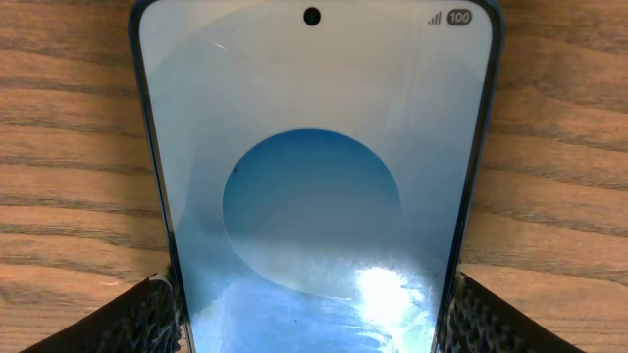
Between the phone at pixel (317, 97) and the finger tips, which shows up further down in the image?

The finger tips are further down in the image.

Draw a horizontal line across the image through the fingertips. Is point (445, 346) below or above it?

Point (445, 346) appears below the fingertips in the image.

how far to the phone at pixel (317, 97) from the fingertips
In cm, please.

Looks like 5.7 centimetres.

